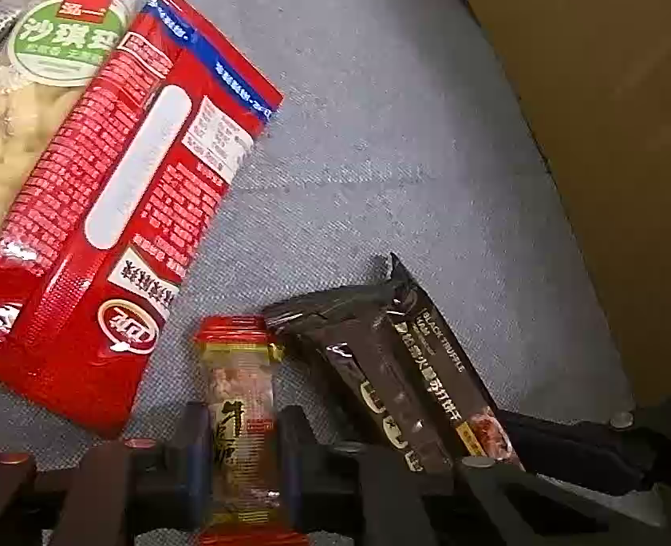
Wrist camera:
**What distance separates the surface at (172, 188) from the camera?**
6 inches

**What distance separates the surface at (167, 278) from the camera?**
6 inches

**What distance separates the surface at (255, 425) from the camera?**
6 inches

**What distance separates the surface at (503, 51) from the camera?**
10 inches

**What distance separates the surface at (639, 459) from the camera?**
5 inches

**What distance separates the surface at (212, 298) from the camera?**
7 inches

